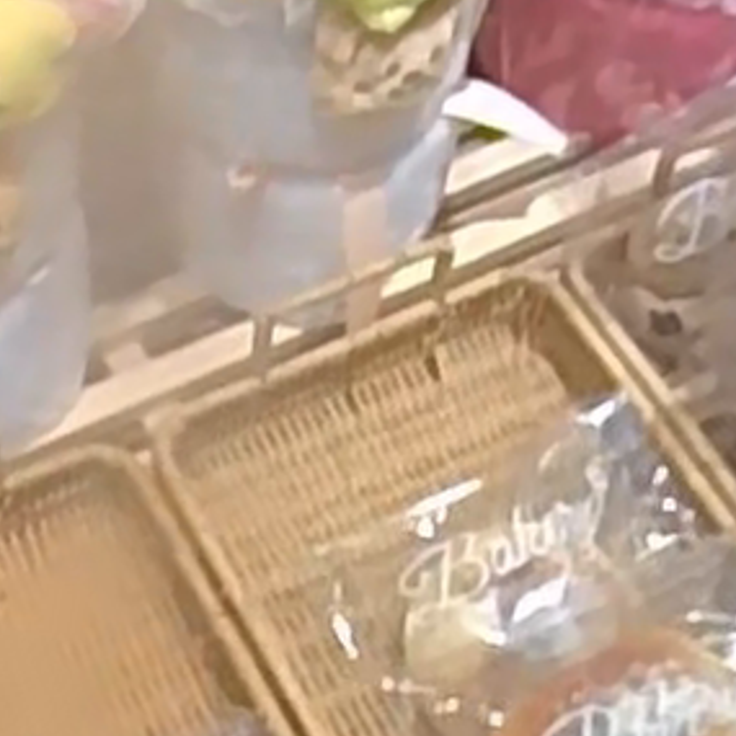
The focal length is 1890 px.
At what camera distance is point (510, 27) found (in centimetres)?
95.1

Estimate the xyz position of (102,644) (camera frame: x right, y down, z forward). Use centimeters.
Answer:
(-11.1, 11.5, 78.7)

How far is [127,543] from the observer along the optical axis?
2.648 ft

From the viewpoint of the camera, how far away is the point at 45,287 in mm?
800

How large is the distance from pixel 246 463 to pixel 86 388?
0.097 metres

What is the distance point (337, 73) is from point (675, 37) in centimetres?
22.1

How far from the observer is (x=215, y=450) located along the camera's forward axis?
81.6 centimetres

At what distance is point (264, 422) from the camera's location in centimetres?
82.8

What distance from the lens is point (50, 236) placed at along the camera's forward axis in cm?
78.8

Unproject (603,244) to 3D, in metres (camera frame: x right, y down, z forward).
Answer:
(0.105, -0.056, 0.861)

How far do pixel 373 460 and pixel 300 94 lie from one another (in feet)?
0.544

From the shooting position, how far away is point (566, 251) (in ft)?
2.841

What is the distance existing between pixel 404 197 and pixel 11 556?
0.239m

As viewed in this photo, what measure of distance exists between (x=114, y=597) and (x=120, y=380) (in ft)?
0.388

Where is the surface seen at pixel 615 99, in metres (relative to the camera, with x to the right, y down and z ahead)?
(0.123, -0.134, 0.950)

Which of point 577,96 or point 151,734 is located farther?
point 577,96

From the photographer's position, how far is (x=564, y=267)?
85.7 cm

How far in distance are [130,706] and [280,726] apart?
0.257 ft

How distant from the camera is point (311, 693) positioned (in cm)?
77.4
